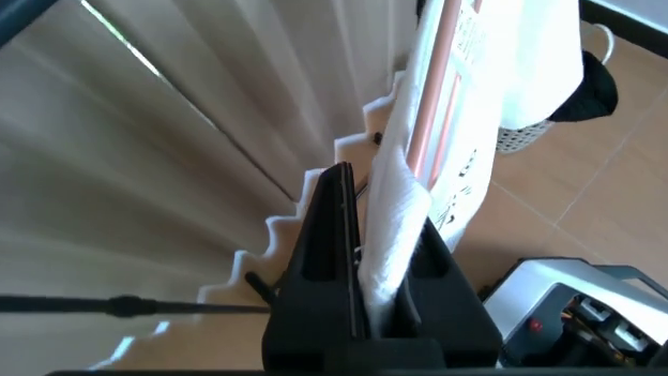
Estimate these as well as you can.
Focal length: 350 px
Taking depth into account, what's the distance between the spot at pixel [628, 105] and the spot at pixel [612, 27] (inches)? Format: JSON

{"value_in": 13.3}

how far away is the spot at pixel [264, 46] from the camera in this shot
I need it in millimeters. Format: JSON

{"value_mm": 804}

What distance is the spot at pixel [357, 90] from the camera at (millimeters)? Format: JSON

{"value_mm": 1252}

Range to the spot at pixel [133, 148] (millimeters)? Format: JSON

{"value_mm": 707}

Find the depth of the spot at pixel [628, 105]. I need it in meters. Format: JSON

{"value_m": 1.302}

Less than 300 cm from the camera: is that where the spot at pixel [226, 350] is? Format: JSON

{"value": true}

